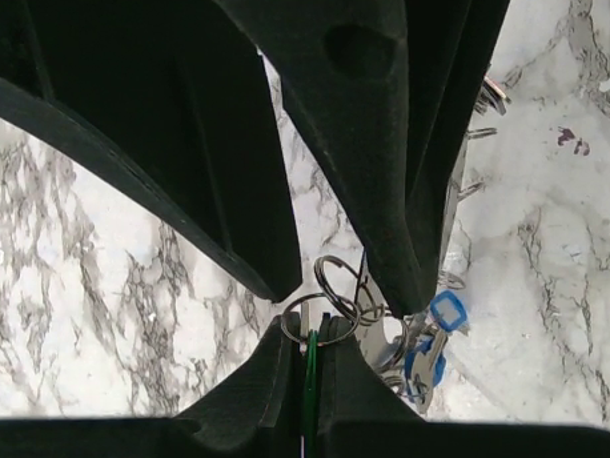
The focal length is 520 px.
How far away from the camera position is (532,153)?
30.3 centimetres

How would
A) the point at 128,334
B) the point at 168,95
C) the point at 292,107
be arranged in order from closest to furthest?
1. the point at 292,107
2. the point at 168,95
3. the point at 128,334

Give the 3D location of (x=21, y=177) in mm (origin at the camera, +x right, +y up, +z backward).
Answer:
(-251, 45, -483)

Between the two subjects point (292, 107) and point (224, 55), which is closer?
point (292, 107)

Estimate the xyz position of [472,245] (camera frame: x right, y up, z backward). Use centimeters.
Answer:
(10.4, -1.0, -31.9)

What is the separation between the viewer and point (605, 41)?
0.285 meters

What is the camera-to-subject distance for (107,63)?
90mm

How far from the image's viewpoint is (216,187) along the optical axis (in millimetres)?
114

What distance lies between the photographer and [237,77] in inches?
4.77

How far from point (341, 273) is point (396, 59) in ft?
0.978

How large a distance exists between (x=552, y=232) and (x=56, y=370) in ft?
1.416

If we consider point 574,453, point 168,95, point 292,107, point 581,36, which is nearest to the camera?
point 574,453

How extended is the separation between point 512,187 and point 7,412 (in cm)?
50.4

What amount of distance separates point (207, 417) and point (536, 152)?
28.1cm

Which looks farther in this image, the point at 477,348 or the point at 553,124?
the point at 477,348

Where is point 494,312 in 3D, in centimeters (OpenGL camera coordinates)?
(11.8, -5.2, -31.5)

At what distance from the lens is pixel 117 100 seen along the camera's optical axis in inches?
3.62

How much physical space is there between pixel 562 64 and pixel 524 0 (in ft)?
0.144

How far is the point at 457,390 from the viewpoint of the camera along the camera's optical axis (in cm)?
32.6

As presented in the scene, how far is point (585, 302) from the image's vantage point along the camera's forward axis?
0.962 feet

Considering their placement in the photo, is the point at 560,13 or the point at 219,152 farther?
the point at 560,13

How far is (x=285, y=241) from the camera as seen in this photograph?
0.454 ft

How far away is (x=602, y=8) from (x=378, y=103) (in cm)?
28.8
